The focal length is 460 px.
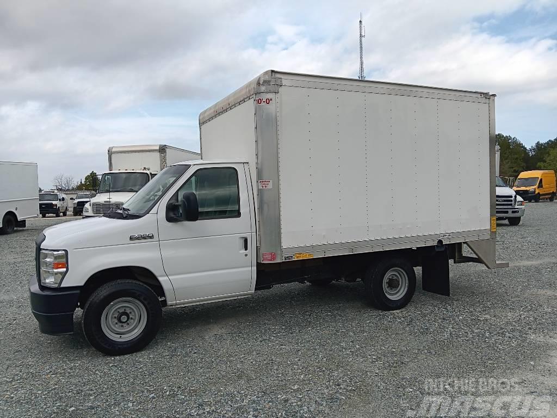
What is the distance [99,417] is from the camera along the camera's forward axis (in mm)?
3949

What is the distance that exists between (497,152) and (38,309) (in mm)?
11695

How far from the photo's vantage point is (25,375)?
4.88 m

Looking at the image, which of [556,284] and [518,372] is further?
[556,284]

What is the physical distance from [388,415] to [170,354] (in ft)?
8.70

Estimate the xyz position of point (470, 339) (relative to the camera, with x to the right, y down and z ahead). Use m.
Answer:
(2.37, 1.61, 5.64)

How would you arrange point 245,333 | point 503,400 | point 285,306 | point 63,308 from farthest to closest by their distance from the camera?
point 285,306, point 245,333, point 63,308, point 503,400

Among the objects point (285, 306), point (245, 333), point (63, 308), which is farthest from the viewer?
point (285, 306)

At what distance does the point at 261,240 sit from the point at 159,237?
1277mm

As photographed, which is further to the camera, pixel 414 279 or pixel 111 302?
pixel 414 279

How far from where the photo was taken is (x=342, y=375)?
4.68 m

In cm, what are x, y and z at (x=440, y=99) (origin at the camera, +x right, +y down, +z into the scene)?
(250, -168, 704)

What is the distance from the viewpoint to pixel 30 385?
4617 millimetres

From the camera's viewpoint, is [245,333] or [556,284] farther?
[556,284]

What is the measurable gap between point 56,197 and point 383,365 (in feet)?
109

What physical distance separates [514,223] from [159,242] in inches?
684

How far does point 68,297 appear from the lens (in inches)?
200

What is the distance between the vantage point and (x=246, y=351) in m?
5.39

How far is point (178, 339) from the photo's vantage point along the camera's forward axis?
5859 millimetres

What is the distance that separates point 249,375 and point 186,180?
2.44m

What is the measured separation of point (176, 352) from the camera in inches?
212

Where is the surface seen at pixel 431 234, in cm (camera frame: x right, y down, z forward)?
(234, 39, 697)

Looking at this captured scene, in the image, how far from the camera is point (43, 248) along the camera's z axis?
16.9ft
